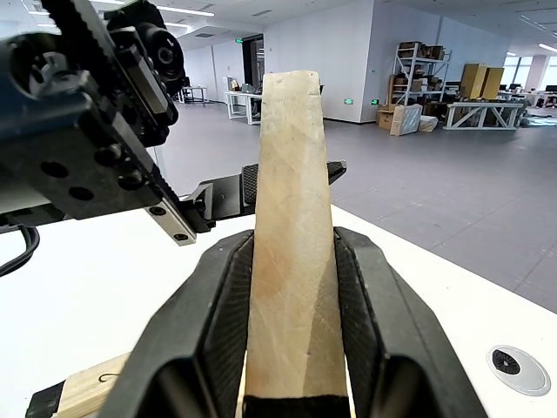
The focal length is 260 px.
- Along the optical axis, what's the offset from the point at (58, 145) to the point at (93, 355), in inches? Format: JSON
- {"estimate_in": 8.9}
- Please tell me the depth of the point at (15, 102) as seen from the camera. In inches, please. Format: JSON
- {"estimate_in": 2.7}
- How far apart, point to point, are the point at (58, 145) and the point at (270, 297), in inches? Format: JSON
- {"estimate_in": 2.9}
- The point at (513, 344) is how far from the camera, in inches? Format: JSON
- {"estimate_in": 11.9}
